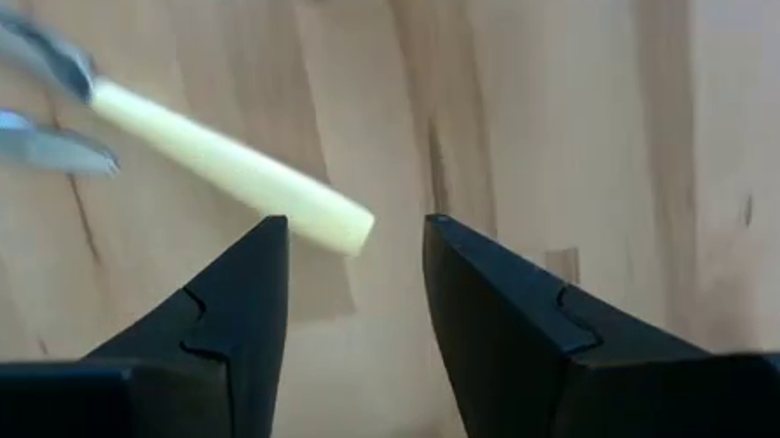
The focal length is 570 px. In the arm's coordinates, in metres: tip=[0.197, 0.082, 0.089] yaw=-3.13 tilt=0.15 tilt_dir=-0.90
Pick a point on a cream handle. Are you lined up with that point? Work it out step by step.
Cream handle: at (328, 219)
Spot straight below the gripper: (368, 135)
Error right in the image ≈ -0.013 m
Error up in the image ≈ -0.028 m
Image right, in the arm's axes = (cos(yaw), sin(yaw)) = (cos(-3.13), sin(-3.13)) = (-1.000, -0.012)
Image up, in the arm's axes = (-sin(yaw), cos(yaw)) = (0.012, -1.000)
Move = error right × image right + error up × image up = -0.013 × (-1.000, -0.012) + (-0.028) × (0.012, -1.000) = (0.013, 0.028) m
Target = tip + move = (0.197, 0.082) + (0.013, 0.028) = (0.210, 0.110) m
Distance to move = √(0.013² + 0.028²) = 0.031 m
Lined up (within 0.02 m)? 0.031 ≥ 0.02, so no
